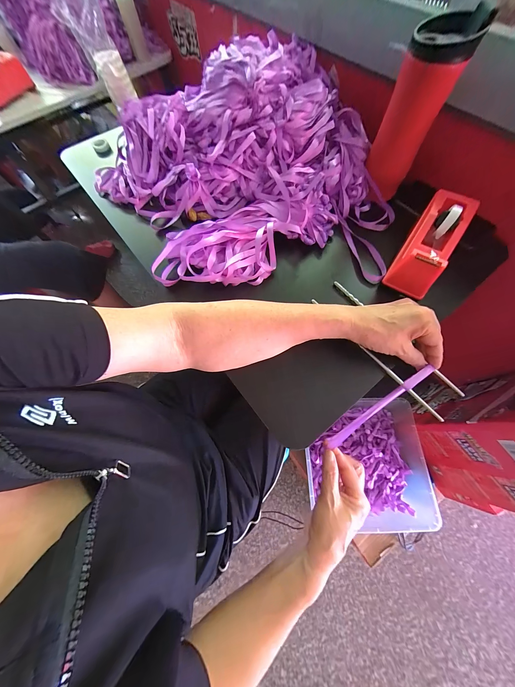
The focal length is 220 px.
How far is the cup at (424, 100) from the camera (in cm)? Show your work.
Endpoints: (463, 10), (369, 177)
Actual span ≈ 29.5 cm
Apparent span = √((463 - 369)² + (177 - 10)²) = 192 px
Distance = focal length · actual span / apparent span = 220 · 29.5 / 192 = 33.8 cm
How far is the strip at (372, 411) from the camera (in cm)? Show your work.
Endpoints: (327, 447), (433, 367)
Actual span ≈ 18.0 cm
Apparent span = √((433 - 327)² + (447 - 367)²) = 133 px
Distance = focal length · actual span / apparent span = 220 · 18.0 / 133 = 29.8 cm
